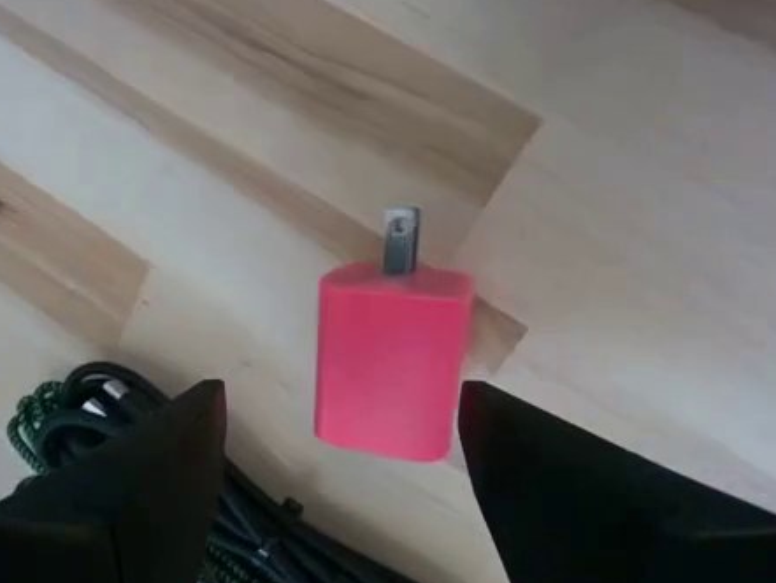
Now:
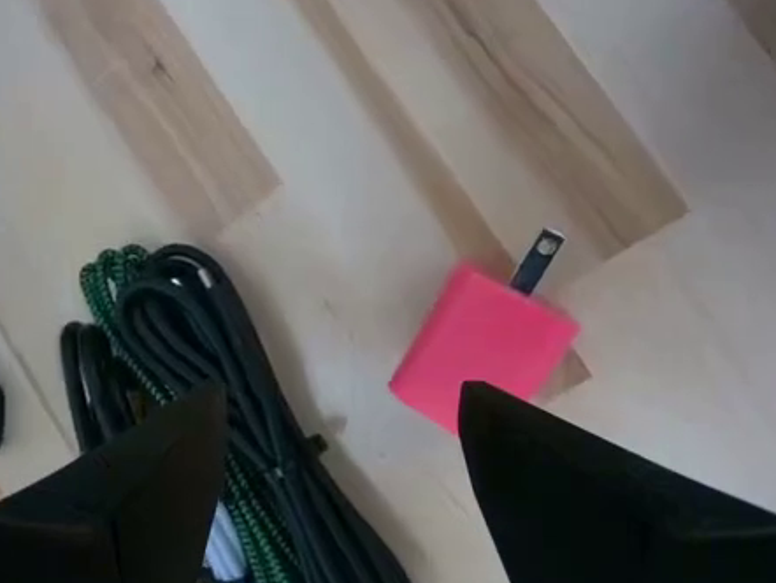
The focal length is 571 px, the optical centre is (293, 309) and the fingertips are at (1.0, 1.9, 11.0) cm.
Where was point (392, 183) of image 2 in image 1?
[249, 220]
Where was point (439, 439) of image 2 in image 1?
[391, 466]
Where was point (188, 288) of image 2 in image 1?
[103, 407]
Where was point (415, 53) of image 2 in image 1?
[214, 88]
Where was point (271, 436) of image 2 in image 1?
[242, 522]
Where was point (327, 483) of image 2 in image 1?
[314, 541]
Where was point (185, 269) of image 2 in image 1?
[95, 387]
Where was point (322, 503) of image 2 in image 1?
[312, 562]
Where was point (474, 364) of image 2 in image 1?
[384, 372]
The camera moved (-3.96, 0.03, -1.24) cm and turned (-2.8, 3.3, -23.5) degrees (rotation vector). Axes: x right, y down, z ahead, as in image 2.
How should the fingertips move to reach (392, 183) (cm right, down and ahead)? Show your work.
In image 1: (249, 220)
Lens distortion: small
With the camera's turn undone = (249, 220) rotated by (2.8, -3.3, 23.5) degrees = (262, 174)
Parallax in x = 262 - 392 = -130 px
Pixels from centre = 262 - 293 = -31 px
Depth = (focal length · move right - pixels from centre · move ahead) / parallax = (571 · (-3.96) - (-31) · (-1.24)) / (-130) = (-2261.16 - 38.44) / (-130) = -2299.6 / (-130) = 17.7 cm
Right of the camera = (x - centre x) · depth / focal length = (392 - 293) · 17.7 / 571 = 3.1 cm
Down from the camera = (y - centre y) · depth / focal length = (183 - 309) · 17.7 / 571 = -3.9 cm
From the fingertips = (right, down, depth) - fingertips = (3.1, -3.9, 17.7) - (1.0, 1.9, 11.0) = (2.1, -5.8, 6.7) cm
Would closing now pinch that exact spot? no
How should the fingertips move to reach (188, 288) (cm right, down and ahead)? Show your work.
In image 1: (103, 407)
Lens distortion: small
With the camera's turn undone = (103, 407) rotated by (2.8, -3.3, 23.5) degrees = (49, 289)
Parallax in x = 49 - 188 = -139 px
Pixels from centre = 49 - 293 = -244 px
Depth = (focal length · move right - pixels from centre · move ahead) / parallax = (571 · (-3.96) - (-244) · (-1.24)) / (-139) = (-2261.16 - 302.56) / (-139) = -2563.72 / (-139) = 18.4 cm
Right of the camera = (x - centre x) · depth / focal length = (188 - 293) · 18.4 / 571 = -3.4 cm
Down from the camera = (y - centre y) · depth / focal length = (288 - 309) · 18.4 / 571 = -0.7 cm
From the fingertips = (right, down, depth) - fingertips = (-3.4, -0.7, 18.4) - (1.0, 1.9, 11.0) = (-4.4, -2.6, 7.4) cm
Would closing now pinch that exact spot? no
